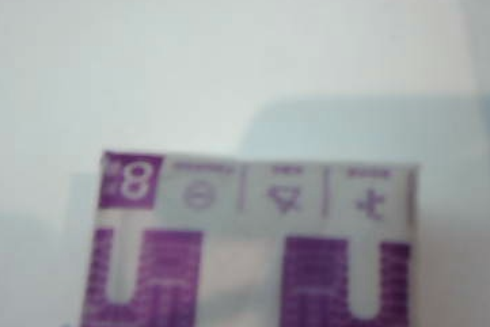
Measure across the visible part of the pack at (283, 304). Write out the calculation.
Physical span ≈ 5.0 cm
Endpoints: (83, 304), (413, 304)
Span in the image = 413 - 83 = 330 px
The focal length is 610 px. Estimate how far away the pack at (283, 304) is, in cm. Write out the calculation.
Distance from the camera = focal length · physical span / span in the image = 610 · 5.0 / 330 = 9.2 cm
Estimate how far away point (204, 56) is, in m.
0.137
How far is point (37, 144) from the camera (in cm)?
13.4
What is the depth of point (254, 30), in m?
0.138
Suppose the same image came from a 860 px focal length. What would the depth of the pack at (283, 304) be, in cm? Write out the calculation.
Distance from the camera = focal length · physical span / span in the image = 860 · 5.0 / 330 = 13.0 cm
